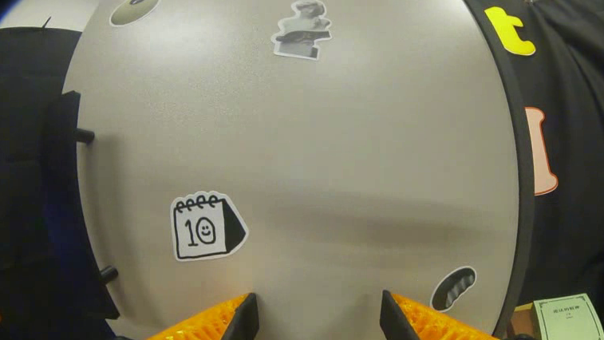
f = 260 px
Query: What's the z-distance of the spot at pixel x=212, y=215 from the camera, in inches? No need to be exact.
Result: About 6 in.
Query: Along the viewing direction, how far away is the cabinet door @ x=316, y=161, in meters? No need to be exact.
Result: Maybe 0.16 m.
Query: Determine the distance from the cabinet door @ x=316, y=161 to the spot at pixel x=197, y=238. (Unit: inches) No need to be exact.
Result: roughly 4 in
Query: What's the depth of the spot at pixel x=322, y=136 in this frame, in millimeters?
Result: Estimated at 157 mm.
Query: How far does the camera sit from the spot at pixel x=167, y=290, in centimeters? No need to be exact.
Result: I'd say 14 cm.
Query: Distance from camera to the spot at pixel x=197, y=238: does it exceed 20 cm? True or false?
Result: false
